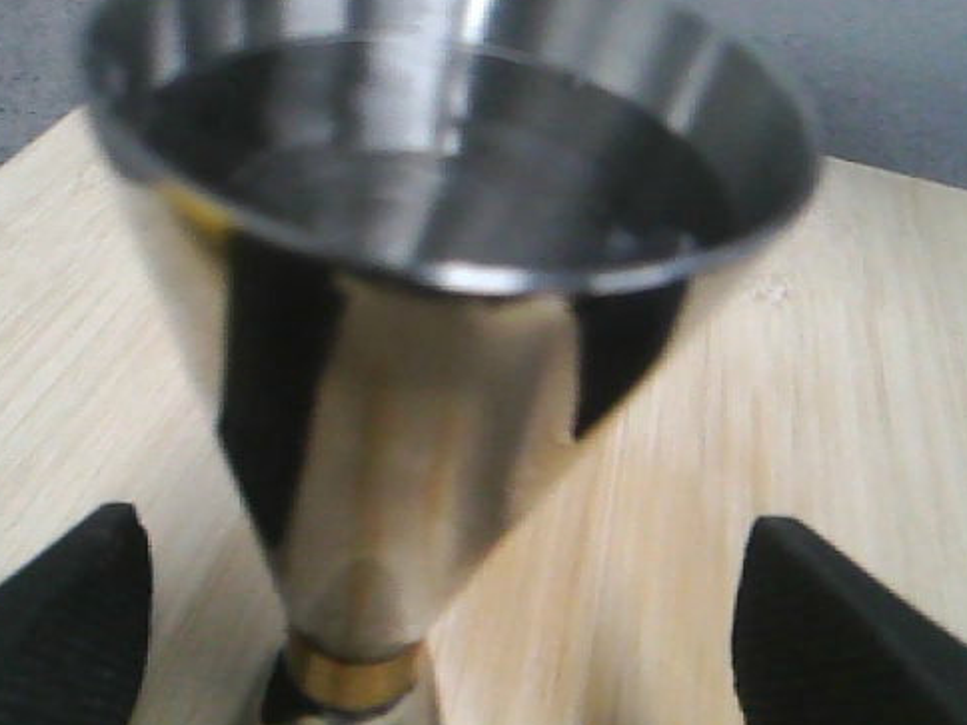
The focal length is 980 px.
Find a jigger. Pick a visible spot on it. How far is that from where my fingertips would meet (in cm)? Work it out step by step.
Where the fingertips would meet: at (449, 577), depth ≈ 11.6 cm
Jigger: at (444, 172), depth ≈ 8.3 cm
Forward = object depth - fingertip depth = 8.3 - 11.6 = -3.3 cm
Right of the fingertips ≈ 0.0 cm
Down from the fingertips ≈ -4.4 cm
Distance = sqrt(forward^2 + right^2 + down^2) = sqrt((-3.3)^2 + 0.0^2 + (-4.4)^2) = 5.5 cm
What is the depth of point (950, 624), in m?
0.182
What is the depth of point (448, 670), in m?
0.158
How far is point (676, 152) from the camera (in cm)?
7.5
